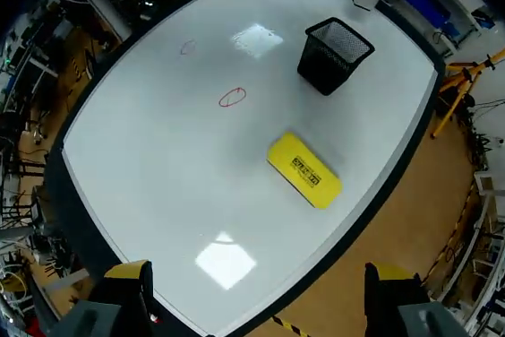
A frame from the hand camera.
The length of the yellow eraser at (291,157) is what?
Answer:
109 millimeters
